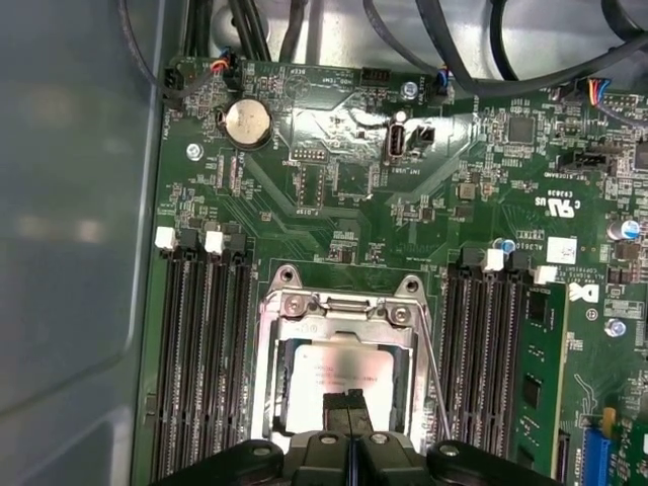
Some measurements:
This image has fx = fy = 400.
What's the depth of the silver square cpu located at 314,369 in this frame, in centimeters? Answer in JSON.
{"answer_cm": 17.1}

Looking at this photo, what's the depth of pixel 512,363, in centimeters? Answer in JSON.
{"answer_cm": 17.4}

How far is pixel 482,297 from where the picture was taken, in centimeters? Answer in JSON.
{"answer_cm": 17.5}

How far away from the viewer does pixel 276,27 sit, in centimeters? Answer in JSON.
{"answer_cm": 19.9}

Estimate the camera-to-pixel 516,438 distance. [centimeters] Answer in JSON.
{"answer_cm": 16.9}

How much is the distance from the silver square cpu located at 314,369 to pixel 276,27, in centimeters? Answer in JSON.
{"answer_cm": 16.5}

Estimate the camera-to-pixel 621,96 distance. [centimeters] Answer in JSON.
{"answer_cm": 18.0}

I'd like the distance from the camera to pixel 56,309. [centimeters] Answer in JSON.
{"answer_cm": 12.4}

